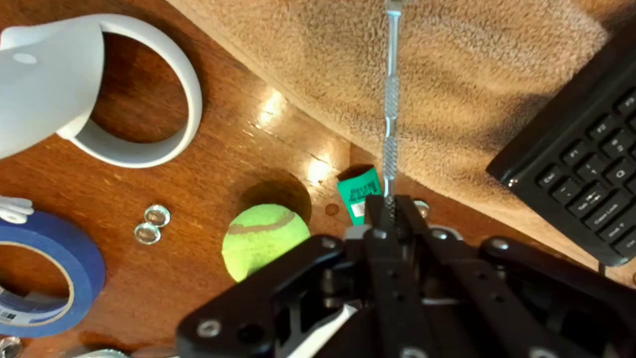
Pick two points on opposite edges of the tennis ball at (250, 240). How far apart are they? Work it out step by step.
Actual size ≈ 5.8 cm
Edge pixels: (223, 258), (295, 212)
Size in the image = √((295 - 223)² + (258 - 212)²) = 85 px
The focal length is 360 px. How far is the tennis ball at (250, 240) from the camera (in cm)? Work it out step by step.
Depth = focal length × actual size / size in the image = 360 × 5.8 / 85 = 24.6 cm
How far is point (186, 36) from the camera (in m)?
0.231
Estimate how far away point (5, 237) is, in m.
0.266
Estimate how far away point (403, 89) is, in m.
0.242
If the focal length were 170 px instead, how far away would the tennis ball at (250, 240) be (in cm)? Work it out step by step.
Depth = focal length × actual size / size in the image = 170 × 5.8 / 85 = 11.6 cm
